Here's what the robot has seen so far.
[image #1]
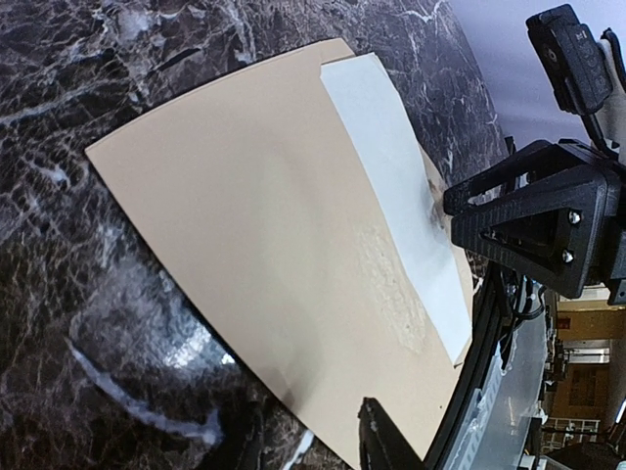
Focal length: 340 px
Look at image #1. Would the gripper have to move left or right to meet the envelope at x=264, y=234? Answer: left
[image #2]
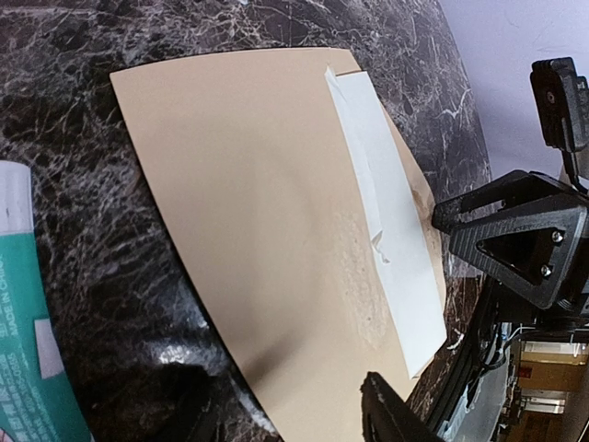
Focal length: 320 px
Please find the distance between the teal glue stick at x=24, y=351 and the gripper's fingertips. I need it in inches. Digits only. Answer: 3.1
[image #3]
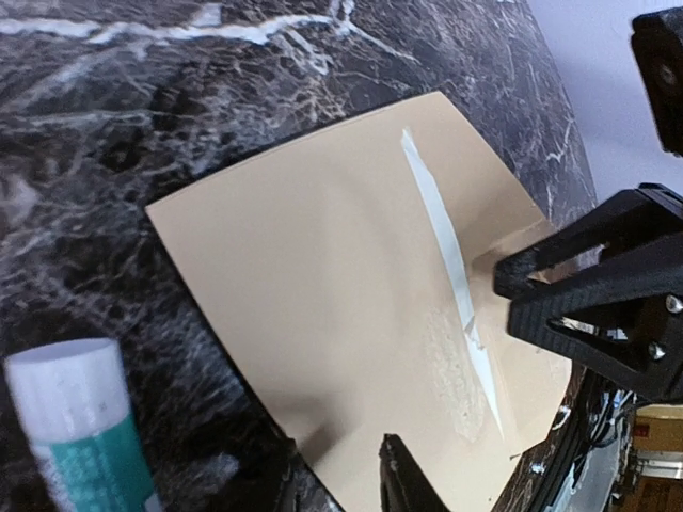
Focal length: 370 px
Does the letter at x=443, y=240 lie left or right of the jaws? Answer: right
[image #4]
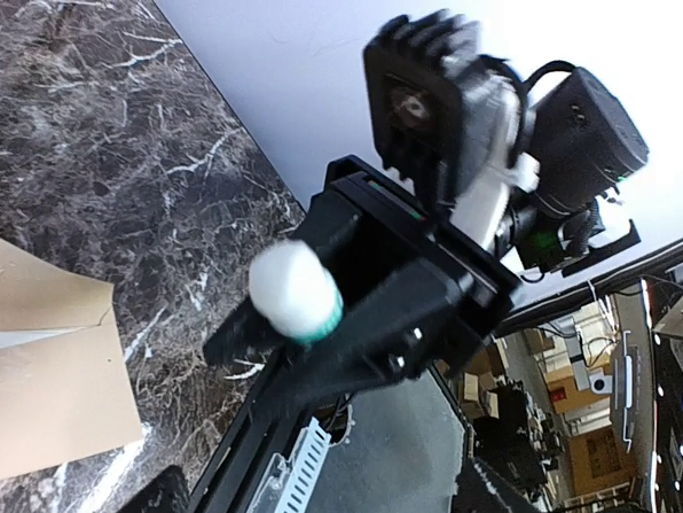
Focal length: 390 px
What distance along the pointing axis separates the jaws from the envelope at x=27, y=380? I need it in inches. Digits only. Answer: 3.9
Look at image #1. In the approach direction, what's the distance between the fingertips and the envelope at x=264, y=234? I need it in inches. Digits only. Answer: 1.2
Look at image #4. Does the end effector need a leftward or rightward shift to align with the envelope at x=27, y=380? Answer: left
